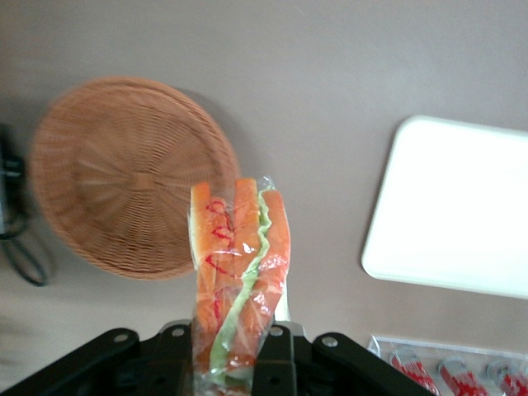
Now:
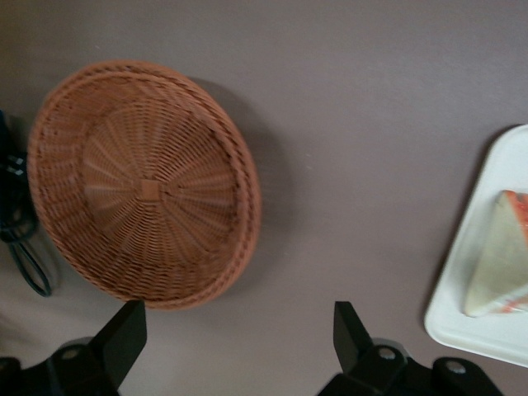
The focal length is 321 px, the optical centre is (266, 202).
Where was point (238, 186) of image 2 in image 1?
[221, 174]
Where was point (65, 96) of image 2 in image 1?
[65, 106]
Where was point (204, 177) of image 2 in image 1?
[190, 168]
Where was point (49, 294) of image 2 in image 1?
[43, 283]
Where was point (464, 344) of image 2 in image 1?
[389, 275]
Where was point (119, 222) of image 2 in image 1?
[114, 211]
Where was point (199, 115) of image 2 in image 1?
[186, 119]
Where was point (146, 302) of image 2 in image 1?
[146, 274]
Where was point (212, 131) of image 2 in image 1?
[196, 131]
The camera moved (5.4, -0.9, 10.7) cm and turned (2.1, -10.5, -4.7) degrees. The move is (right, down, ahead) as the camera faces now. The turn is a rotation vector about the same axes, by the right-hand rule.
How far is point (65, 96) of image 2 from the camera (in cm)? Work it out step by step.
Same point in image 1: (65, 106)
Lens distortion: small
With the camera's turn undone = (65, 106) rotated by (-2.1, 10.5, 4.7) degrees = (148, 114)
Parallax in x = 148 - 65 = 83 px
Pixels from centre = 148 - 266 = -118 px
Depth = (focal length * move right - pixels from centre * move ahead) / parallax = (321 * 5.4 - (-118) * 10.7) / 83 = (1733.4 - (-1262.6)) / 83 = 2996 / 83 = 36.1 cm
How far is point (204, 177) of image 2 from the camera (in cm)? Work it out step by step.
Same point in image 1: (190, 168)
Lens distortion: small
With the camera's turn undone = (190, 168) rotated by (-2.1, 10.5, 4.7) degrees = (253, 177)
Parallax in x = 253 - 204 = 49 px
Pixels from centre = 253 - 266 = -13 px
Depth = (focal length * move right - pixels from centre * move ahead) / parallax = (321 * 5.4 - (-13) * 10.7) / 49 = (1733.4 - (-139.1)) / 49 = 1872.5 / 49 = 38.2 cm
